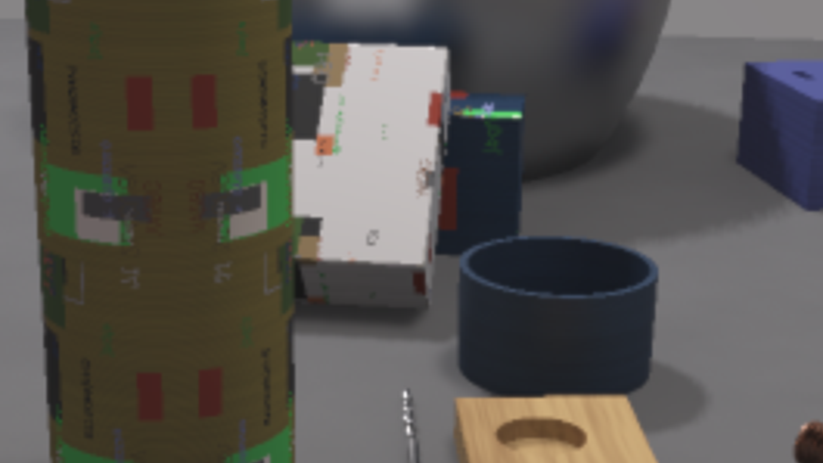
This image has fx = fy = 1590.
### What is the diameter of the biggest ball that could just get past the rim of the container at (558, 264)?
2 inches.

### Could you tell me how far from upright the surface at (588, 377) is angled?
1 deg.

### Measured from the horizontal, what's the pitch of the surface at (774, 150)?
90 deg.

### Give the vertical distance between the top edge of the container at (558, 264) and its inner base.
1 inch.

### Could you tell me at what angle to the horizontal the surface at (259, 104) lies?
90 deg.

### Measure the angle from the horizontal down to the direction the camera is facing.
17 deg.

